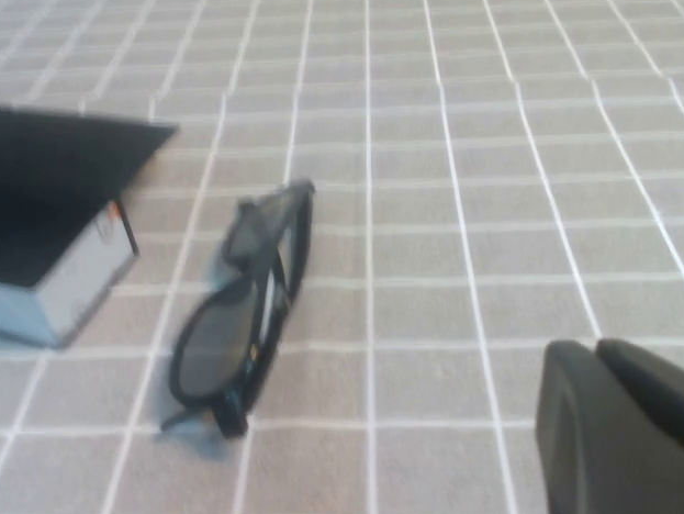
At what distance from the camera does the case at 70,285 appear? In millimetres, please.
301 millimetres, roughly.
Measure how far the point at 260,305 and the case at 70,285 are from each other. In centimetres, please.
9.0 centimetres
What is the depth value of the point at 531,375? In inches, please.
Estimated at 10.7 inches.
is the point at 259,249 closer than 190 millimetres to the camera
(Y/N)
N.
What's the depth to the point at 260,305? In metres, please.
Maybe 0.287 metres.
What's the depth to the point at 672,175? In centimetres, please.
It's roughly 36.6 centimetres from the lens.
